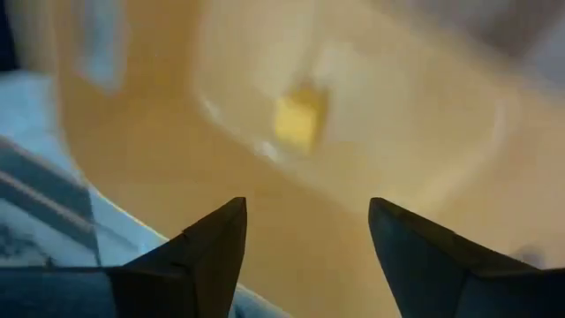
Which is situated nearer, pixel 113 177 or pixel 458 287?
pixel 458 287

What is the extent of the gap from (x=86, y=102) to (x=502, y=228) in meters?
0.324

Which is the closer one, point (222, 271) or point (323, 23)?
point (222, 271)

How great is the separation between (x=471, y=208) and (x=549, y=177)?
0.180 ft

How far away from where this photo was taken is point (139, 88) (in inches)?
8.16

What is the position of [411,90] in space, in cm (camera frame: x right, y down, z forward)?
(9.2, -5.2, 20.7)

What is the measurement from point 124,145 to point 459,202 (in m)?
0.269

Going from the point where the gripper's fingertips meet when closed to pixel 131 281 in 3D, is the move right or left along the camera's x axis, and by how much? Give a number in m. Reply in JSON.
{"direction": "left", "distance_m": 0.031}

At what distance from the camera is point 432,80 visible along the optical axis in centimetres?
20.0

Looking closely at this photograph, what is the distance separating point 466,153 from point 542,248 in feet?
0.349

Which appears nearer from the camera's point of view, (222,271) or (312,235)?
(222,271)

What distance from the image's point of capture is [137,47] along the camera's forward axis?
184 millimetres

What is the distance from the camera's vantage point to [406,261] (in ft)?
0.263

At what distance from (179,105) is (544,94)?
269 mm

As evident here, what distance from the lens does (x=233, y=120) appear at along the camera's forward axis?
0.886ft

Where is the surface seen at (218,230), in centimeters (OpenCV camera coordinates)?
(-1.8, 1.8, 7.5)

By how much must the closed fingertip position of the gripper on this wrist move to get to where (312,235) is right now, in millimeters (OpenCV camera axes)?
(14, 47, 148)

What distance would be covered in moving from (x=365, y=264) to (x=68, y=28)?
0.858 feet

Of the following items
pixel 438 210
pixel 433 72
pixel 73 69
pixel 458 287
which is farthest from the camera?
pixel 438 210

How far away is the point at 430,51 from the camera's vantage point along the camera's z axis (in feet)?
0.630

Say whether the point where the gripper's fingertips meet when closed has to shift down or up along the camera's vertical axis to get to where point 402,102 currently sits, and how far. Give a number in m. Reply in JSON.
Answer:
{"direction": "up", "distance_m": 0.064}

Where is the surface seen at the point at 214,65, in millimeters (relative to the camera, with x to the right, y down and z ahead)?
(-62, -84, 250)

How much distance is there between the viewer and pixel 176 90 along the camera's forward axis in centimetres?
24.4

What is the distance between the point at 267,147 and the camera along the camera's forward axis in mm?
271

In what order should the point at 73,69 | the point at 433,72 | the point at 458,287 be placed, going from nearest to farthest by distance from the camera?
the point at 458,287
the point at 73,69
the point at 433,72

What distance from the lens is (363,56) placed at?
20.7 cm

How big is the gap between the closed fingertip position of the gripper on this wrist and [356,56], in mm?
144
